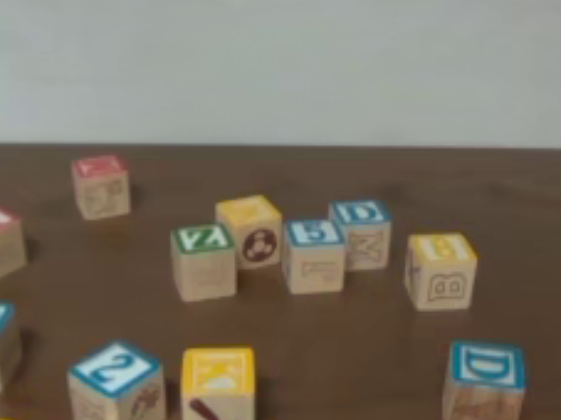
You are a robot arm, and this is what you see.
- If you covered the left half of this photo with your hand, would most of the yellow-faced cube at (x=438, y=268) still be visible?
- Yes
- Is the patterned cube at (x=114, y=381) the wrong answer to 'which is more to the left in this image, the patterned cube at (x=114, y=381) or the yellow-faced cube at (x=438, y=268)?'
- No
